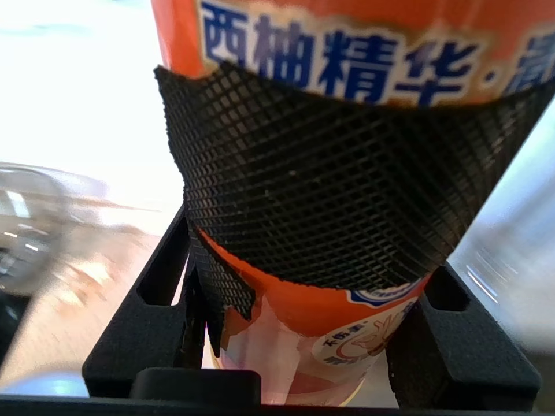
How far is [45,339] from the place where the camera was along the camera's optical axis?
0.42 metres

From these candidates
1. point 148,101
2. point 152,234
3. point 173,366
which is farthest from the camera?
point 152,234

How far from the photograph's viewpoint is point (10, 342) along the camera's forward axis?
413 mm

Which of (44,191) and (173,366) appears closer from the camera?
(173,366)

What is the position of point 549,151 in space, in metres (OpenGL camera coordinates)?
(0.272, 0.056, -0.390)

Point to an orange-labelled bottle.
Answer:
[300, 315]

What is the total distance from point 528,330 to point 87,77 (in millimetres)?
630

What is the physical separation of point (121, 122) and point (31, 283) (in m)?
0.24

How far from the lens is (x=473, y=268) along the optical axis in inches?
20.21

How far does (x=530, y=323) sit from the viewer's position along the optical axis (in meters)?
0.53

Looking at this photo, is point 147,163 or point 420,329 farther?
point 147,163

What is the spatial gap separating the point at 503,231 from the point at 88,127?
51.2 cm

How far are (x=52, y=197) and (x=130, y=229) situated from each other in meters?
0.11

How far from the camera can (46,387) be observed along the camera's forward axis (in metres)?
0.39

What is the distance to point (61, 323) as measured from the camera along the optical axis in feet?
1.43

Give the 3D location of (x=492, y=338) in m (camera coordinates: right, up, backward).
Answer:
(0.046, -0.028, -0.083)

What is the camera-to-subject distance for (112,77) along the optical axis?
36.2 centimetres

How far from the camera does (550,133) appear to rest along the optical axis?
37.6 cm
